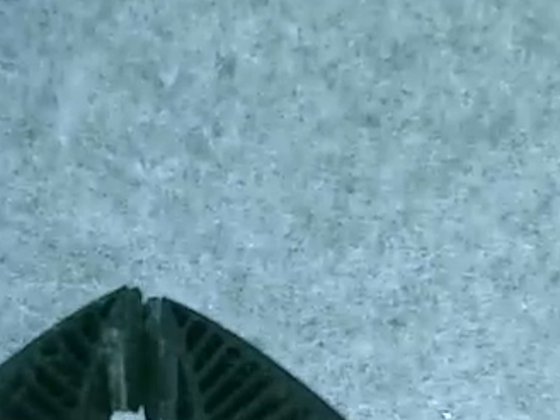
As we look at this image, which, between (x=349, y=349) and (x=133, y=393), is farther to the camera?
(x=349, y=349)

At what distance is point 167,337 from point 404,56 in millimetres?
95

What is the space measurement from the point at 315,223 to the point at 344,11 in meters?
0.052

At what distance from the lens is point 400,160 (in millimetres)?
188

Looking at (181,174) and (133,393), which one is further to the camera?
(181,174)

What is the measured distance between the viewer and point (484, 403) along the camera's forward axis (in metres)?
0.213

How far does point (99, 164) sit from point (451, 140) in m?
0.084

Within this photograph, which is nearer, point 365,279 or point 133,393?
point 133,393

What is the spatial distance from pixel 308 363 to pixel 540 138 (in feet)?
0.263

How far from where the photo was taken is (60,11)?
6.57 inches

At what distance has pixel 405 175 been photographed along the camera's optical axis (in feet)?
0.621

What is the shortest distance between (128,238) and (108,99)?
0.035 metres

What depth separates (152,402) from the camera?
0.388ft

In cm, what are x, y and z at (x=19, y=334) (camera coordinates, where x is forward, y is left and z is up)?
(19.3, 6.6, -3.2)

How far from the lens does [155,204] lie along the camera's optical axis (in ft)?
0.606

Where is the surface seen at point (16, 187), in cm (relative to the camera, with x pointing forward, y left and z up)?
(18.0, 6.3, 0.5)

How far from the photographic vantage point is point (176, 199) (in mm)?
185

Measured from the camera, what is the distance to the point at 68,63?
171 mm

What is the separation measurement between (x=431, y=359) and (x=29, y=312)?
104 millimetres

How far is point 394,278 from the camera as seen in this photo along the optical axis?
19.8 centimetres

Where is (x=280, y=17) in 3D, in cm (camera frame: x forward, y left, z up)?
(17.3, 0.0, 4.4)
